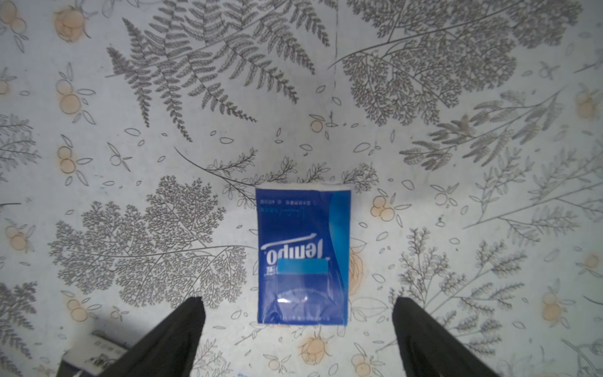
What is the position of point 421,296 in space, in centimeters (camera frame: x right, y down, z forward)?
(8.6, 7.0, 14.8)

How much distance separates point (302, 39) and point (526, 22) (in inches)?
5.56

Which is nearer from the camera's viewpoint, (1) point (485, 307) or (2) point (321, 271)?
(2) point (321, 271)

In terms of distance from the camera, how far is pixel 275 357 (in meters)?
0.151

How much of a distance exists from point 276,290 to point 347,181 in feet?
0.248

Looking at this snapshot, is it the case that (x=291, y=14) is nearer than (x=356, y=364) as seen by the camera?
Yes

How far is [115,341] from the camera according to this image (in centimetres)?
14.8

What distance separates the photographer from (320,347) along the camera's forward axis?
0.494 feet

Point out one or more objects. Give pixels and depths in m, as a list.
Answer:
- dark blue packet (301, 257): 0.112 m

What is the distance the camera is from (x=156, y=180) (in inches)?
5.44

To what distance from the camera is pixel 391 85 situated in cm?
13.4

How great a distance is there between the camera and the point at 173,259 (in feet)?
0.469

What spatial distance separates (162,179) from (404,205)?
6.35 inches

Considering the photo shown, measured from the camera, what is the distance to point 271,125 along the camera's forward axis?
0.136m

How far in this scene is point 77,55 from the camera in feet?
0.428

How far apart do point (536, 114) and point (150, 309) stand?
286mm

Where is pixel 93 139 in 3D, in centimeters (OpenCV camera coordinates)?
(-13.1, -2.9, 13.5)

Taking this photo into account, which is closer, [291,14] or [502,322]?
[291,14]
